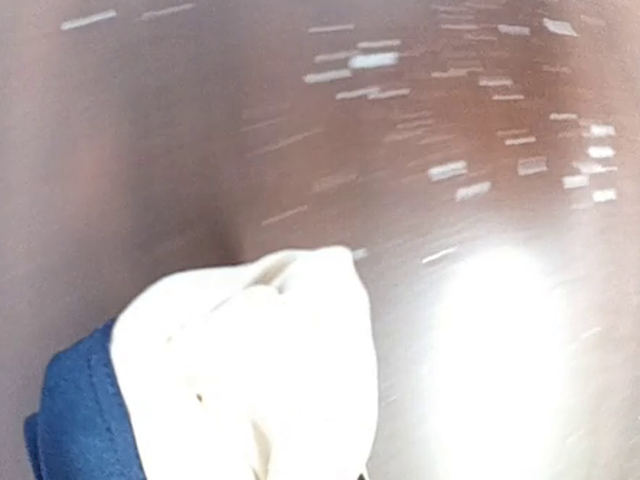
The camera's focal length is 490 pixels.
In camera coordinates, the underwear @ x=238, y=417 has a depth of 2.8 in.
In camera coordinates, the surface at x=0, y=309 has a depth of 4.9 in.
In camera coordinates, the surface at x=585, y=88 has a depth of 6.0 in.
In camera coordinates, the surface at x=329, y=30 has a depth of 5.6 in.
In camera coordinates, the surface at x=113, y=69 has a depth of 5.3 in.
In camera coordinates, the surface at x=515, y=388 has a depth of 5.6 in.
